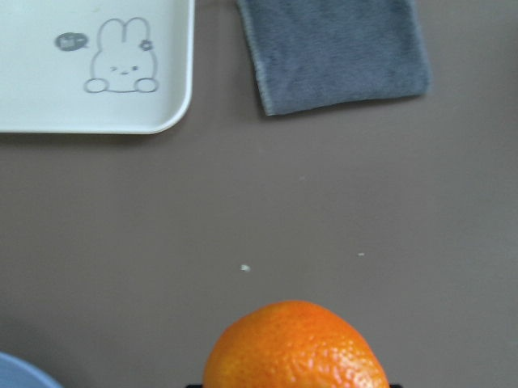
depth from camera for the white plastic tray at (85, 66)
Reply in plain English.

The white plastic tray at (85, 66) sits about 301 mm away.

